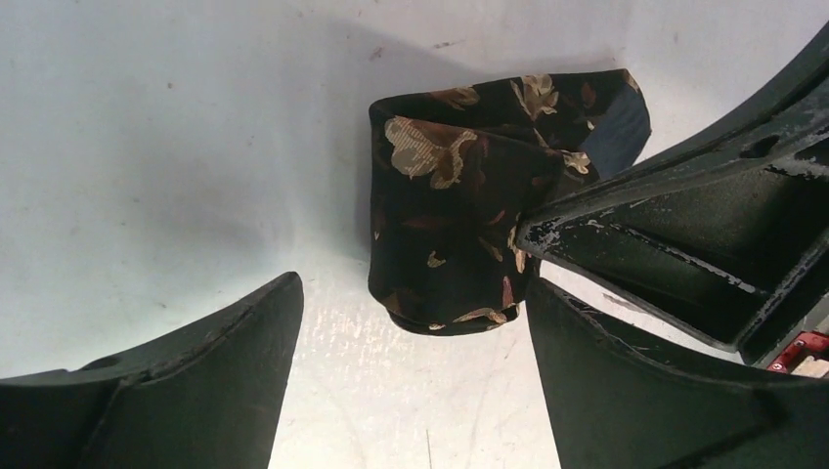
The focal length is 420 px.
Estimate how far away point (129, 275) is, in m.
0.134
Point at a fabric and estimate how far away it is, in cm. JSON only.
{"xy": [493, 147], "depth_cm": 14.6}
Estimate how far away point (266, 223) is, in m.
0.154
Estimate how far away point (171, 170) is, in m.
0.134
